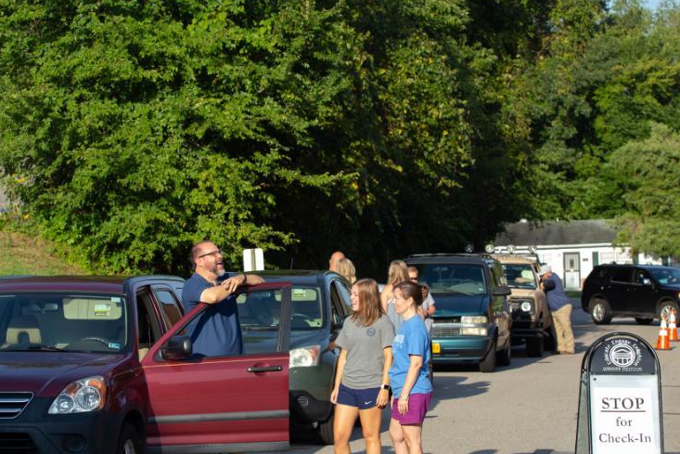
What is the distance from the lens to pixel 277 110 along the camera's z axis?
24.5 metres

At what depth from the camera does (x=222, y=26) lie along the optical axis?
81.6ft

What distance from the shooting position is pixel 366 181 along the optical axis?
31.0 metres

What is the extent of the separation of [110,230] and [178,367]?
1499cm

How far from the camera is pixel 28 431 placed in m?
8.84

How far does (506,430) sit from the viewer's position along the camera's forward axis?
50.1ft

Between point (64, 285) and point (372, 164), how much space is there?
73.9 feet

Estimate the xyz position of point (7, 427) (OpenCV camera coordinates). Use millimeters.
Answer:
(-2268, 1368, 8852)

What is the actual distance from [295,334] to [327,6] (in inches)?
692

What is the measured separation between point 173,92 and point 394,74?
1137 centimetres

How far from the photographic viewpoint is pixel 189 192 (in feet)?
80.5

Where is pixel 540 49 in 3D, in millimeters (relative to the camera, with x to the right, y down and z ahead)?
(11413, -10094, 74648)

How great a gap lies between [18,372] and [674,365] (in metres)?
18.7

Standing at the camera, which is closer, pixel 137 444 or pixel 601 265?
pixel 137 444

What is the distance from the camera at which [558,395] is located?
19505 mm

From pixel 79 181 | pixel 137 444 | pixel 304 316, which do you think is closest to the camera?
pixel 137 444

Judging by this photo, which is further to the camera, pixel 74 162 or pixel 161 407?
pixel 74 162

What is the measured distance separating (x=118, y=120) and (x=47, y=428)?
16.3 meters

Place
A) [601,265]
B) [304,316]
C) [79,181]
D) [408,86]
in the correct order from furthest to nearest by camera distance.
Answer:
1. [601,265]
2. [408,86]
3. [79,181]
4. [304,316]

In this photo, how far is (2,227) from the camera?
2864 centimetres

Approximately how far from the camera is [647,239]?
7746cm

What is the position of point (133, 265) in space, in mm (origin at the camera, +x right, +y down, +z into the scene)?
(-4191, 770, 26343)

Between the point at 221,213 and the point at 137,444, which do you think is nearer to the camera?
the point at 137,444
